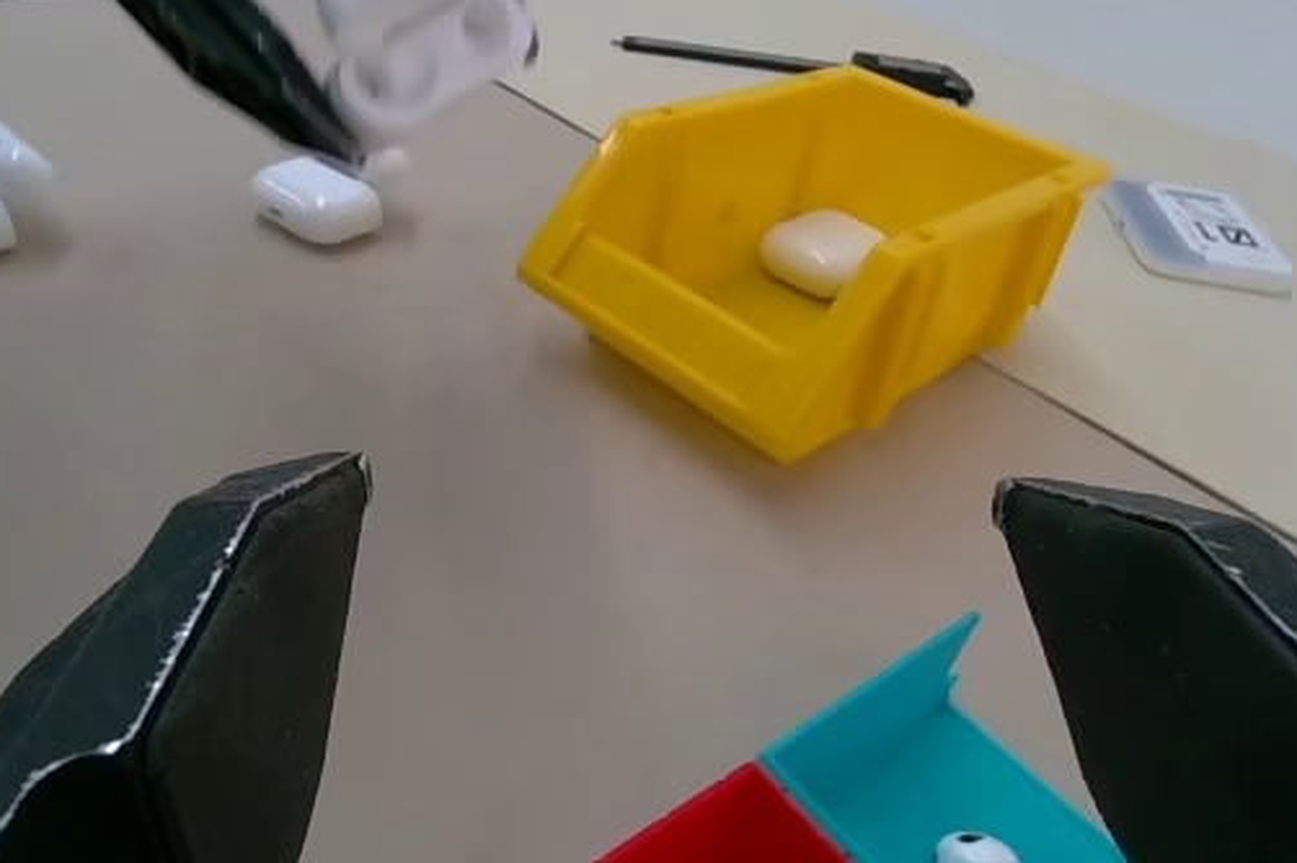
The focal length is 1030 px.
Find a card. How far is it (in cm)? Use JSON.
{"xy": [1200, 231], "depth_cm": 50.0}
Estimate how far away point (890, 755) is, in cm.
23.0
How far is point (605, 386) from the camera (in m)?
0.35
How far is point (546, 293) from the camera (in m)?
0.34
